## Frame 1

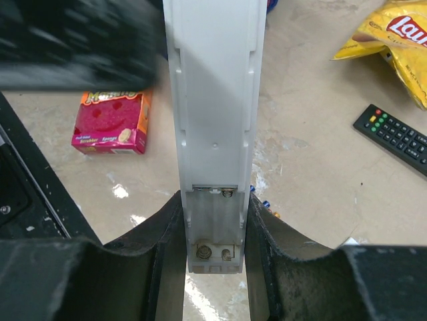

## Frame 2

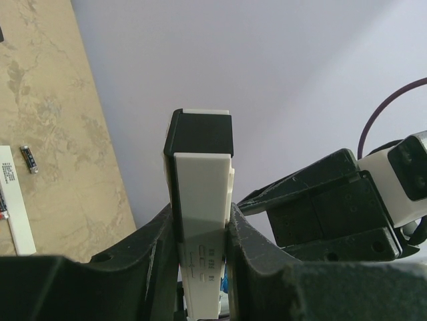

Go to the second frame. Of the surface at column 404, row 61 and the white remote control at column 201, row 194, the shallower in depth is the white remote control at column 201, row 194.
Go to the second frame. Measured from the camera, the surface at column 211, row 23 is 70.9 cm away.
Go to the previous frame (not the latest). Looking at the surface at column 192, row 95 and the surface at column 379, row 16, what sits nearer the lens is the surface at column 192, row 95.
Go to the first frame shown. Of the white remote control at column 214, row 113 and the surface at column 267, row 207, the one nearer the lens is the white remote control at column 214, row 113.
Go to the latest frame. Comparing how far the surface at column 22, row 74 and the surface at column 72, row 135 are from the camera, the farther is the surface at column 72, row 135.
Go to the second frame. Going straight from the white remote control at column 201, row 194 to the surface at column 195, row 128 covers 2.4 cm.
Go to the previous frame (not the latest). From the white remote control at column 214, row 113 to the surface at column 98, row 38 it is 5.1 cm.
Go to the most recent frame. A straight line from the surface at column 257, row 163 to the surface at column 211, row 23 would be 40.7 cm long.
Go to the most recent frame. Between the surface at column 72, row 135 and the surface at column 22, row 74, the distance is 14.0 cm.
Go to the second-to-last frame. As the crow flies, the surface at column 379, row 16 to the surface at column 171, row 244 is 53.0 cm.
